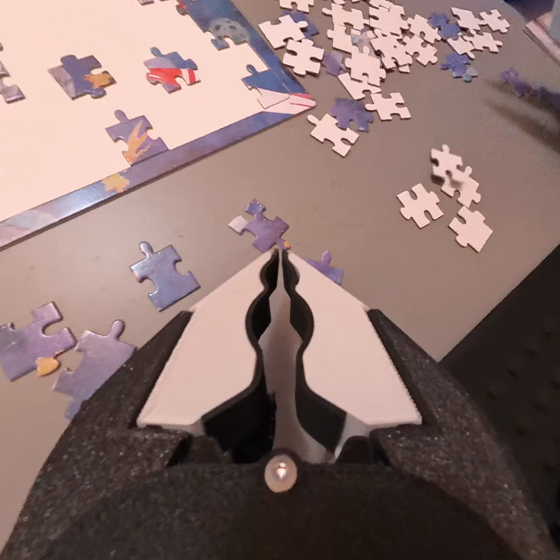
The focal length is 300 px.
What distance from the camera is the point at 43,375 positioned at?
0.149 m

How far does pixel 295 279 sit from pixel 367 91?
22.8 centimetres

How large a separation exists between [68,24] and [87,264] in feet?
0.604

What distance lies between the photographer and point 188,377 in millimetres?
73

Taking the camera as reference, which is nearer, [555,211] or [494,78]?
[555,211]

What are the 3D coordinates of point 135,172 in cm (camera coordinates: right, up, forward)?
(-9.2, 6.8, 19.1)

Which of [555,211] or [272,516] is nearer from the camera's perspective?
[272,516]

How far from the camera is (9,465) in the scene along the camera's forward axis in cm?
13.6

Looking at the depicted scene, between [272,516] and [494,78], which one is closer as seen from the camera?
[272,516]

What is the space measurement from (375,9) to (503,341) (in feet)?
1.063

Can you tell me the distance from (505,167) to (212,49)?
27.0 centimetres

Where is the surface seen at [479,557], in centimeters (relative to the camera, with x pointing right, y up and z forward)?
(2.9, -4.0, 4.2)

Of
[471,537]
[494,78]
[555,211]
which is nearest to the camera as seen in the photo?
[471,537]

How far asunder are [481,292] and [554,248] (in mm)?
94

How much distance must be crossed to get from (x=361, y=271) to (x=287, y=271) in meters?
0.094

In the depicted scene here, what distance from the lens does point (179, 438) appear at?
61 millimetres

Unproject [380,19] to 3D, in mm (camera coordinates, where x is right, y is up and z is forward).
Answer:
(98, 253, 287)

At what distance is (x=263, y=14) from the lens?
260 millimetres

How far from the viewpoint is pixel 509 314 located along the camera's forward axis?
20.1cm

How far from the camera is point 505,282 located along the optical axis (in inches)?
8.83

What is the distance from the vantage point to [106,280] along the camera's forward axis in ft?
0.552

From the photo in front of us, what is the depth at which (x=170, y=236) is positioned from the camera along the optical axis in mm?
185

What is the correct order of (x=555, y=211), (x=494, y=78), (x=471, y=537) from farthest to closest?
(x=494, y=78), (x=555, y=211), (x=471, y=537)
